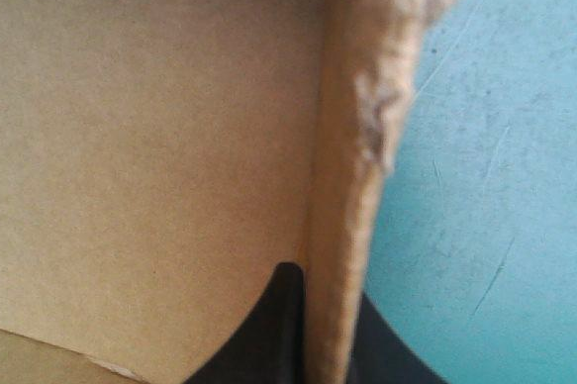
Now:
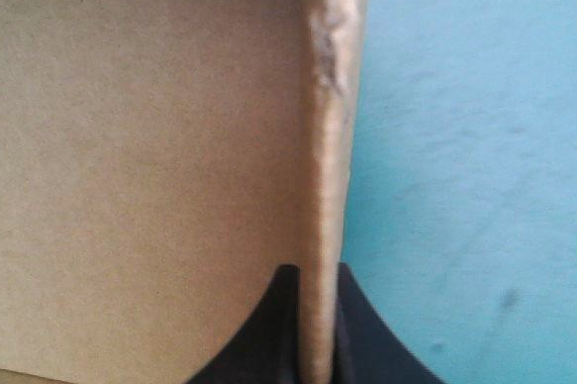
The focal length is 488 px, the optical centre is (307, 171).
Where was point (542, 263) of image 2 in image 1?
out of view
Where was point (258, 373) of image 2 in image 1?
on the gripper
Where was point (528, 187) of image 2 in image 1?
out of view
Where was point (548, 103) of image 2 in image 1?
out of view
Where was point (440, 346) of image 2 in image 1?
out of view
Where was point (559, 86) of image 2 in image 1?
out of view
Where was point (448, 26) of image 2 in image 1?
out of view
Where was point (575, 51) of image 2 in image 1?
out of view
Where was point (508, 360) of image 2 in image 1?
out of view
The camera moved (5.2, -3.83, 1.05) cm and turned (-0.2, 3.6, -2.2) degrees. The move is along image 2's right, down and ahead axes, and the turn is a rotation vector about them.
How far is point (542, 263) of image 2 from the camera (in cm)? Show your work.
In image 1: out of view, so can't triangulate
Depth ≈ 22.3 cm
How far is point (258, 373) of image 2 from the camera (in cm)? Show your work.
In image 1: it moves with the camera, so can't triangulate
Depth ≈ 7.4 cm
